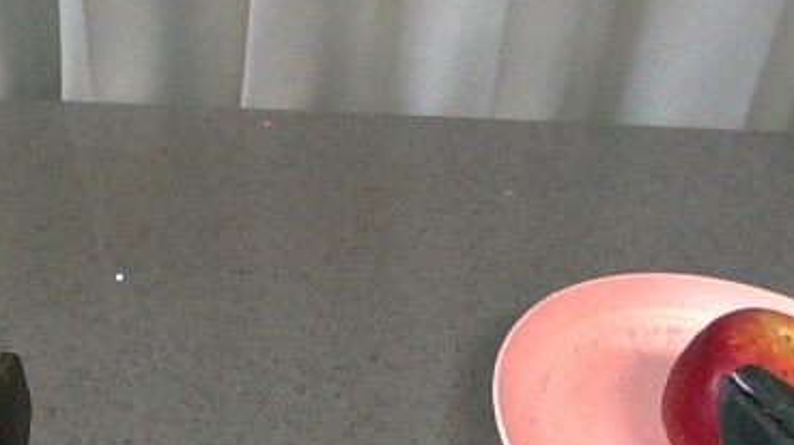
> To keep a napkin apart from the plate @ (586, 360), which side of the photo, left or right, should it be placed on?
Left.
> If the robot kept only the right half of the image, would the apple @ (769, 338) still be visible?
Yes.
